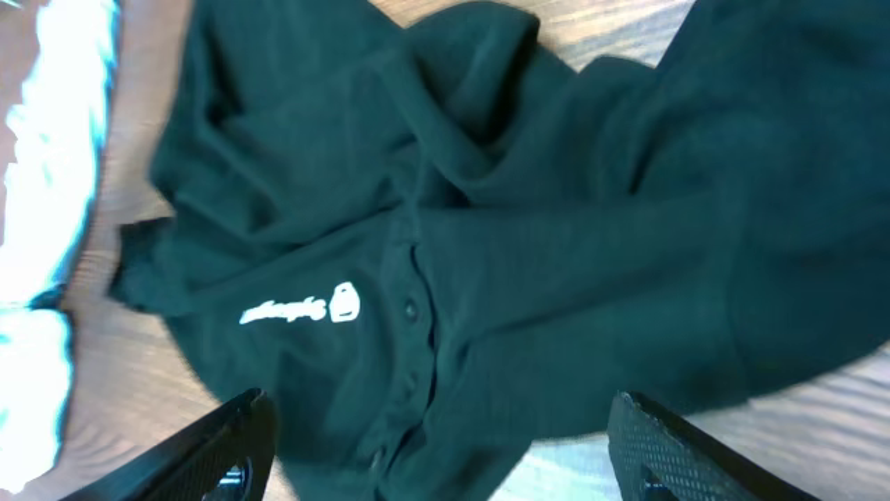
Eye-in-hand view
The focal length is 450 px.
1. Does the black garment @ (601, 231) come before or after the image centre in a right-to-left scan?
Before.
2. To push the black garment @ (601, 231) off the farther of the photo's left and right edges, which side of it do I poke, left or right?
Right.
